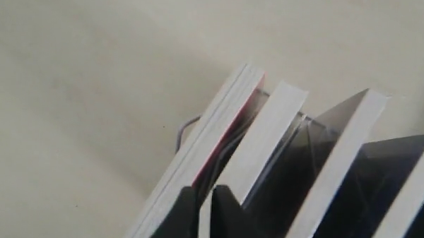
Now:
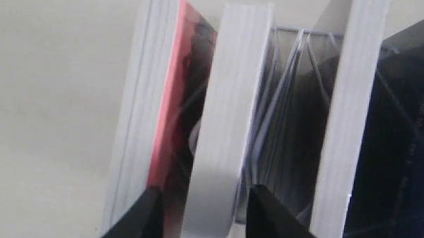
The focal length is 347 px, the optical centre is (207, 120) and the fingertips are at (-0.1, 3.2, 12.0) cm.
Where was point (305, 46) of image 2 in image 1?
[305, 128]
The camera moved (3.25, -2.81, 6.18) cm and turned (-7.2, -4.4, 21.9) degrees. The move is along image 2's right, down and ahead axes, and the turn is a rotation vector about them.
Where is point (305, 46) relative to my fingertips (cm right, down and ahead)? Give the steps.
Same point in image 1: (305, 128)
Lens distortion: too large to triangulate
Depth: about 31.4 cm
Right of the camera = (x - centre x) * depth / focal length = (305 - 207) * 31.4 / 347 = 8.9 cm
Down from the camera = (y - centre y) * depth / focal length = (46 - 120) * 31.4 / 347 = -6.7 cm
From the fingertips = (right, down, depth) - fingertips = (8.9, -6.7, 31.4) - (-0.1, 3.2, 12.0) = (9.0, -9.9, 19.4) cm
Between the fingers? no
